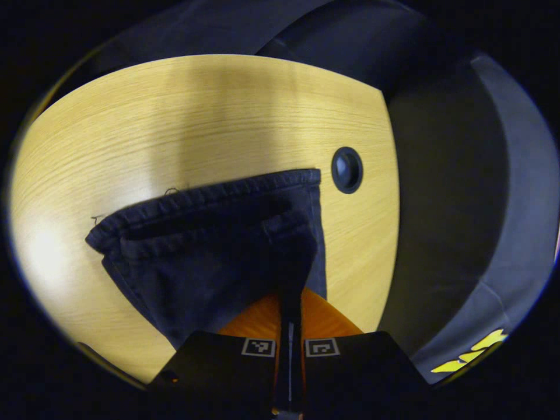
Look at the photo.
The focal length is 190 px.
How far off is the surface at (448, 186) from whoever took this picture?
about 20.1 cm

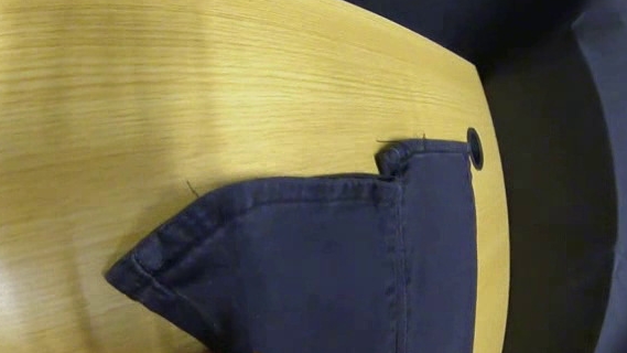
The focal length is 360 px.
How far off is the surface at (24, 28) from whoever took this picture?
about 10.6 cm

